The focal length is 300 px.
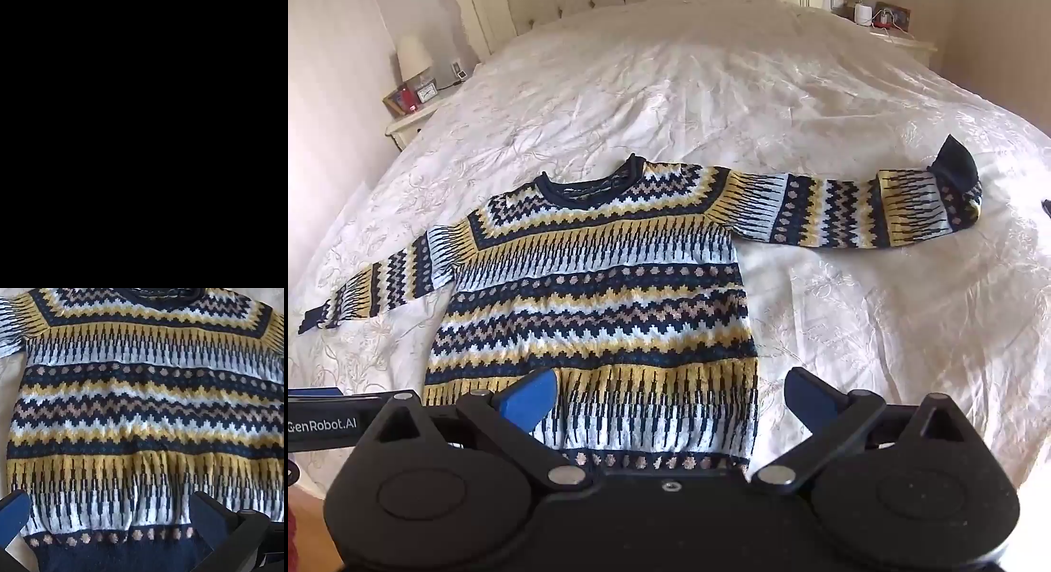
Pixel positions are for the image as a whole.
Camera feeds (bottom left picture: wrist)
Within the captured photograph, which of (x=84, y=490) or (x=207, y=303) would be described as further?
(x=207, y=303)

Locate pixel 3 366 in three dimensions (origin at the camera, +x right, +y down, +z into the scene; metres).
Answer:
(-0.193, -0.090, 0.381)

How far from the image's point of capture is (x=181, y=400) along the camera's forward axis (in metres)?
0.372

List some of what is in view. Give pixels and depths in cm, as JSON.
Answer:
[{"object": "patterned sweater", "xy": [154, 400], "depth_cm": 36.0}]

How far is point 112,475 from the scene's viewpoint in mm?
314

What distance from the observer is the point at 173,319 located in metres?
0.442

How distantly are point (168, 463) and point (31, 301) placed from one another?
0.341 metres

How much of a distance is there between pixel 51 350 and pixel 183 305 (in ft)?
0.749

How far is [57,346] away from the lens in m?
0.398

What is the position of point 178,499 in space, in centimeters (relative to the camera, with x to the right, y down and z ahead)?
(4.0, 7.4, 31.4)

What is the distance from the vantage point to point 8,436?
0.318 meters

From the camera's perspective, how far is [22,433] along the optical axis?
0.323m

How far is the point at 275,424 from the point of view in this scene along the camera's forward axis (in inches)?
14.22

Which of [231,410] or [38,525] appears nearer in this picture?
[38,525]

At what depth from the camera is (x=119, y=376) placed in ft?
1.233

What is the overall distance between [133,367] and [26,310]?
0.203 metres

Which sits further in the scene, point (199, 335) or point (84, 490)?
point (199, 335)

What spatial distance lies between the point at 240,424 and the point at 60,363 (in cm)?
24.6
